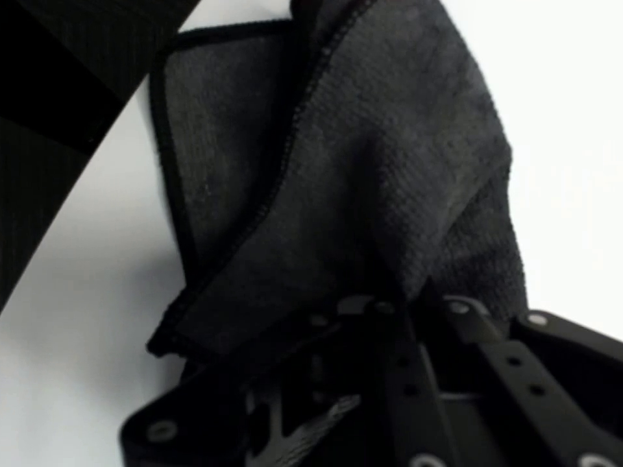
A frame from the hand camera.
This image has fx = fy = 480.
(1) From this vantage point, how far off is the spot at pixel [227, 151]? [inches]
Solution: 6.8 inches
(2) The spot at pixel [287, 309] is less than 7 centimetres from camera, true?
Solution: No
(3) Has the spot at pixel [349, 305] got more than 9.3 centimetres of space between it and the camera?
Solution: Yes
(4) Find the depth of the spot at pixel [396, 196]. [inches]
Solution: 5.3 inches
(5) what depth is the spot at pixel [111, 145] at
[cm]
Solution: 18.7 centimetres
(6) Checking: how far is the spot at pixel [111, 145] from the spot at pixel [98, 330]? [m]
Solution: 0.073 metres
